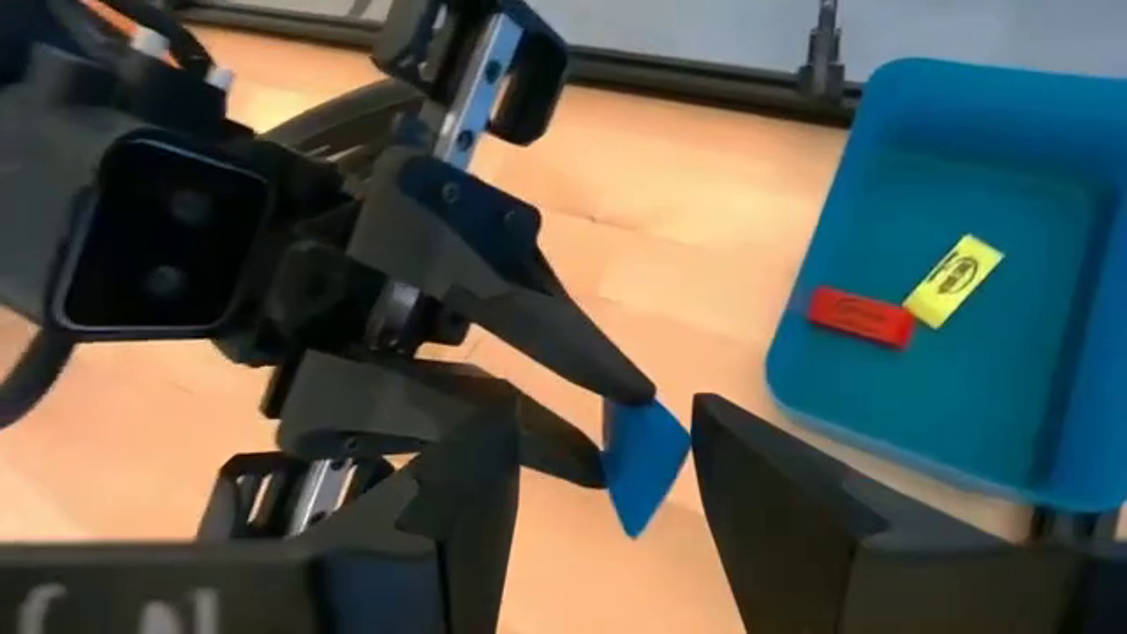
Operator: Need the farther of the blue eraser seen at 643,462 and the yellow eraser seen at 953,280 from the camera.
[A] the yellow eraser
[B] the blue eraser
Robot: [A]
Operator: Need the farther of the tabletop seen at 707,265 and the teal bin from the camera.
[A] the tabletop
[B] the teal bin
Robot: [A]
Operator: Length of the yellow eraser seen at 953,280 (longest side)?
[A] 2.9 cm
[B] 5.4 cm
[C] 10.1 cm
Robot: [B]
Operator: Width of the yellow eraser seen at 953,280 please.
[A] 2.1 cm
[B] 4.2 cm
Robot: [A]
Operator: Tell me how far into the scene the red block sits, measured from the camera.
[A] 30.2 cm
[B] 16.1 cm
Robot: [A]
